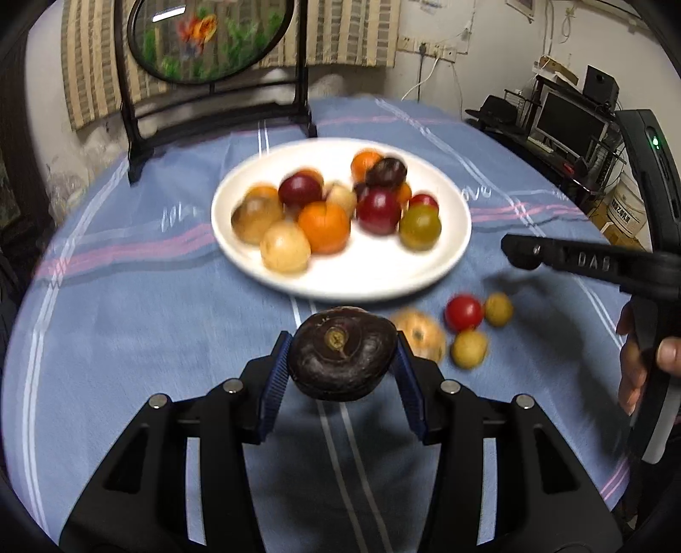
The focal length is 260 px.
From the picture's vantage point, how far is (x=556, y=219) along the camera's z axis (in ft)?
0.93

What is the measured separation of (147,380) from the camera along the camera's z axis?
0.14m

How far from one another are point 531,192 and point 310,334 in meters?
0.43

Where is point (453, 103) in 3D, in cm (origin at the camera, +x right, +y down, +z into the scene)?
(59.6, -87.9, 108.4)

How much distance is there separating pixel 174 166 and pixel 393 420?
0.45 m

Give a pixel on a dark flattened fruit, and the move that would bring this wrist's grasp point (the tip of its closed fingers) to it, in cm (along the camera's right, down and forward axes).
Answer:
(341, 353), offset (0.0, -0.1, -3.0)

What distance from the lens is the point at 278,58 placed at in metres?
0.76

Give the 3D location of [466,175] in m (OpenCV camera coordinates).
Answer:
(0.189, -0.140, 0.342)

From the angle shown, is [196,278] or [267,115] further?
[267,115]

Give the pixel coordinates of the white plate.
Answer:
(341, 281)

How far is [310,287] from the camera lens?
16.4cm

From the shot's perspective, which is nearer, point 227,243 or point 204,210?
point 227,243

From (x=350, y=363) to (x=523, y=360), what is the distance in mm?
159

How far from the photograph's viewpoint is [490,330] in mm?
181

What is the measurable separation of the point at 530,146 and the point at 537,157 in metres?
0.06

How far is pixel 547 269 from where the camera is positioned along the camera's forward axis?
0.752ft

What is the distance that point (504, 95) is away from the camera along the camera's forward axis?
1.04 m

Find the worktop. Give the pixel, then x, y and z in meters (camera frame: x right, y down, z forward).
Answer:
(128, 340), at (-0.171, 0.058, 0.154)

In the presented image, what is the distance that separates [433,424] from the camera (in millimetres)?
62

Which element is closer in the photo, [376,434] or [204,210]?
[376,434]
